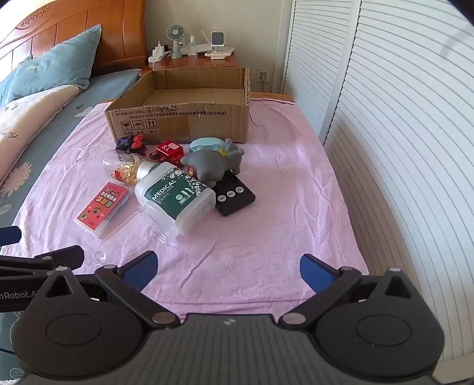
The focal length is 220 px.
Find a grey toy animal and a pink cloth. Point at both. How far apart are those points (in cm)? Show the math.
Grey toy animal: pixel (208, 166), depth: about 26.8 cm
Pink cloth: pixel (239, 264), depth: about 23.7 cm
Offset across the image: about 11.8 cm
Depth offset = 26.8 - 23.7 = 3.1 cm
Straight-line distance = sqrt(offset across the image^2 + depth offset^2) = sqrt(11.8^2 + 3.1^2) = 12.2 cm
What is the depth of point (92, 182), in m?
0.317
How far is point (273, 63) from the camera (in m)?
1.215
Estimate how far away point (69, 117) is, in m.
0.658
